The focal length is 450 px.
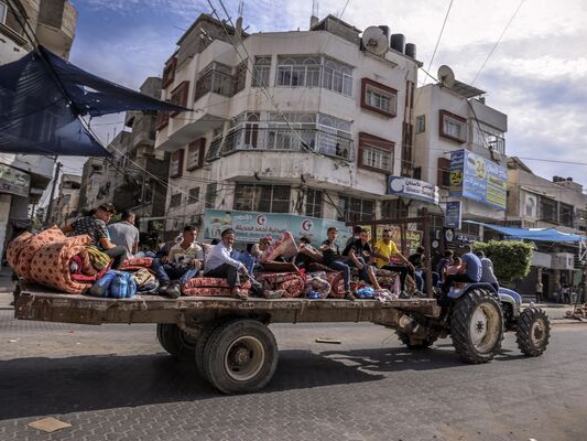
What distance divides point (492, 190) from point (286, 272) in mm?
27931

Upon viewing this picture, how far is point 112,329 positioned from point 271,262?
18.0 feet

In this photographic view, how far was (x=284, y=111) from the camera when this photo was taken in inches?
888

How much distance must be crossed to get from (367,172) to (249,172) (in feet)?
21.4

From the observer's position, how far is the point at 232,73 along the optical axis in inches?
985

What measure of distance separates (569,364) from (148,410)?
789 centimetres

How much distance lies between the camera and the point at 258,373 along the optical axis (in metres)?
5.54

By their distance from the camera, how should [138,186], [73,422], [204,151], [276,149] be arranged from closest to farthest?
[73,422], [276,149], [204,151], [138,186]

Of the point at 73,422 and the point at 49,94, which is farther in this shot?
the point at 49,94

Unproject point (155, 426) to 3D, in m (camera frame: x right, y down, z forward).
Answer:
(-1.30, 1.95, 4.29)

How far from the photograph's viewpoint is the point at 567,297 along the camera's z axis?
116 feet

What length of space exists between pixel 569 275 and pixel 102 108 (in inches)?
1683

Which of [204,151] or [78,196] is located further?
[78,196]

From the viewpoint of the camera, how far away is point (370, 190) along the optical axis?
24056 mm

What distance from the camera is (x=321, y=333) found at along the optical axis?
11104 mm

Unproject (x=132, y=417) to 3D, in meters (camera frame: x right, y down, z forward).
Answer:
(-1.59, 1.94, 4.48)

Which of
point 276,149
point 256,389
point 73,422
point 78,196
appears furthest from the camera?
point 78,196

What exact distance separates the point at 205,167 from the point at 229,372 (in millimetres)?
21242

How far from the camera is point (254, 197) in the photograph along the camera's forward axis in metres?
22.9

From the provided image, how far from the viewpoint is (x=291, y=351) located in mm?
8387

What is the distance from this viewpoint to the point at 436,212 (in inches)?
1132

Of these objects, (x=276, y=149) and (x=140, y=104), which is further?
(x=276, y=149)

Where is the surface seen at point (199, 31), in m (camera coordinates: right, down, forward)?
(-5.72, -11.55, 27.58)
